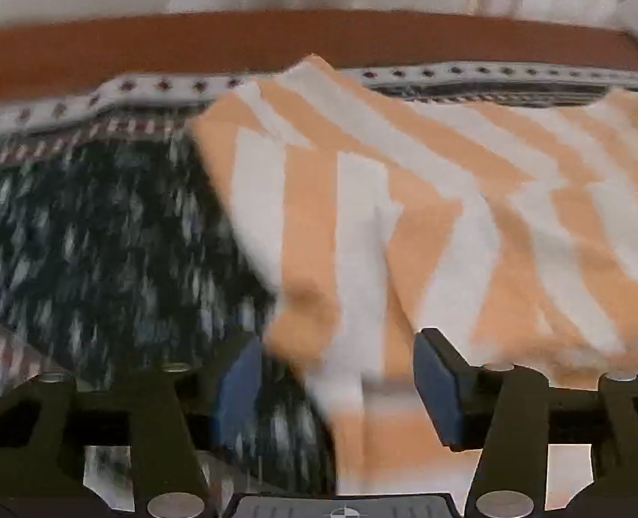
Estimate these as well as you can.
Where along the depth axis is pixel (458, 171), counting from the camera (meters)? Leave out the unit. 0.299
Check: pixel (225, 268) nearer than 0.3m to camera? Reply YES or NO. YES.
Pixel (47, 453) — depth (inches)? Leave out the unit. 2.8
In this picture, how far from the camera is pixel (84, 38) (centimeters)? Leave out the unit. 34.6
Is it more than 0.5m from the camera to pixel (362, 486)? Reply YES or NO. NO.
